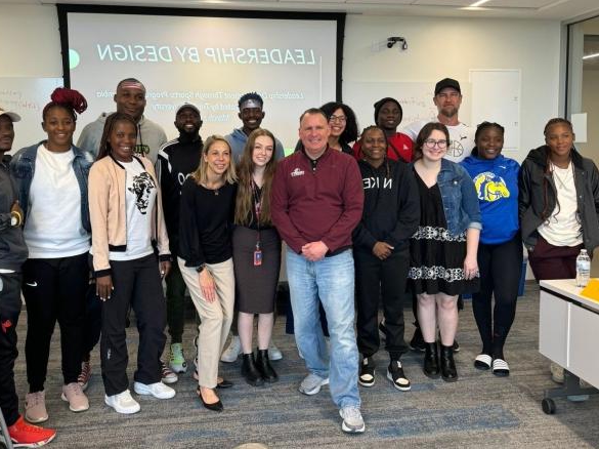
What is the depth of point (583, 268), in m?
3.004
